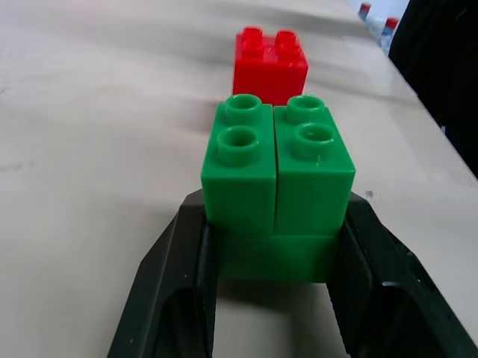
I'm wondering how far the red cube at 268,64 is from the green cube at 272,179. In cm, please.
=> 7.3 centimetres
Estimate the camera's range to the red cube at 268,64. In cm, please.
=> 12.0 centimetres
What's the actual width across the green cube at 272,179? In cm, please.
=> 1.7 centimetres
